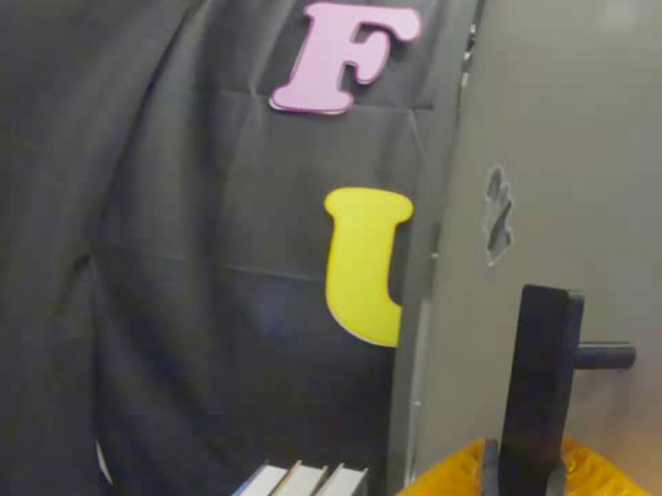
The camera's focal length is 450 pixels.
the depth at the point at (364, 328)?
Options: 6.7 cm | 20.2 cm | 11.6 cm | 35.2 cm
35.2 cm
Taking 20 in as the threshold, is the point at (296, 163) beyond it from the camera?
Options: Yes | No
No
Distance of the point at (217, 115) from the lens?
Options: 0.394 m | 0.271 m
0.394 m
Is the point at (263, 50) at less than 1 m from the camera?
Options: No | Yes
Yes
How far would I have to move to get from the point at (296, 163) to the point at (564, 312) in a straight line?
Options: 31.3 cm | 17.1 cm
31.3 cm
